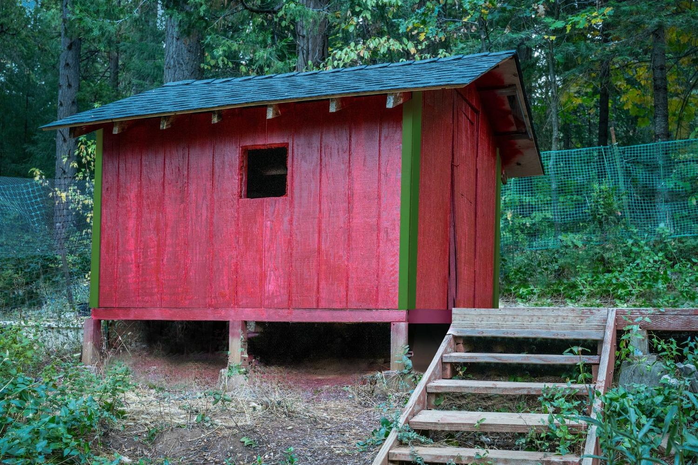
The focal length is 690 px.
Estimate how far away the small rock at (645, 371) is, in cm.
548.8
